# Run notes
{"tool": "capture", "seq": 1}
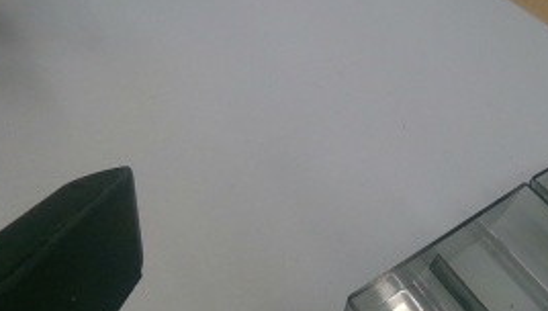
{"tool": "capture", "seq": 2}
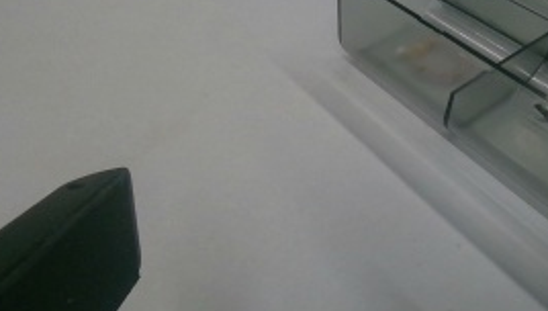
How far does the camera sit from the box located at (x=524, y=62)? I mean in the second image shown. 163 millimetres
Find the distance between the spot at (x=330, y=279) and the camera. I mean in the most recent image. 134 millimetres
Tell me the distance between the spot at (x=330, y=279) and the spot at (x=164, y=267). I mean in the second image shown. 52 millimetres
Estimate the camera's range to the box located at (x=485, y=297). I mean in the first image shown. 233 millimetres
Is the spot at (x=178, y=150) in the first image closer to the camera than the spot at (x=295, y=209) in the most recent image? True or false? false
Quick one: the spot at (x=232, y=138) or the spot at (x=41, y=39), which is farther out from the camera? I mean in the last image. the spot at (x=41, y=39)
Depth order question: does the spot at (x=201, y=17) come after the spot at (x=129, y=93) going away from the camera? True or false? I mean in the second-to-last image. true
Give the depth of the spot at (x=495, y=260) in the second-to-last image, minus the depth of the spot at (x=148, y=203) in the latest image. 88 millimetres
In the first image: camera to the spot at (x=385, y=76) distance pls 346 millimetres
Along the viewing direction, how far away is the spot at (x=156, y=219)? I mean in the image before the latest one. 262 millimetres
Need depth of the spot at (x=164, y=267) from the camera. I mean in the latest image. 142 millimetres
